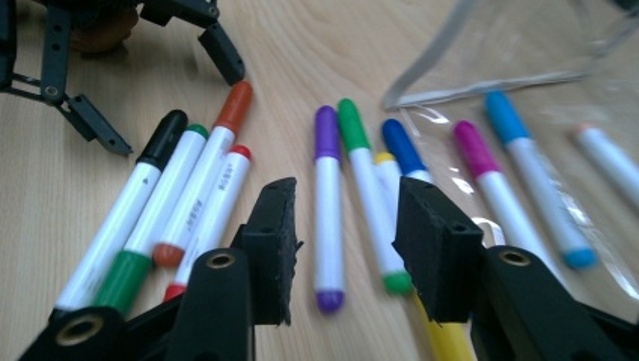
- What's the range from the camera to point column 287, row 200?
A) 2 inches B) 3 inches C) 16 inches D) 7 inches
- B)
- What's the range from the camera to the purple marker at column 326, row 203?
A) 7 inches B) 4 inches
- A)
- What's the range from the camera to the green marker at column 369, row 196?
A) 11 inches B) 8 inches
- B)
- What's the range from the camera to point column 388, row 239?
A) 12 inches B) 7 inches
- B)
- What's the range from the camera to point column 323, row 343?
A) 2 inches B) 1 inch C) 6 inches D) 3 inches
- C)
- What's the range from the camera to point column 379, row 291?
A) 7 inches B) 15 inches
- A)
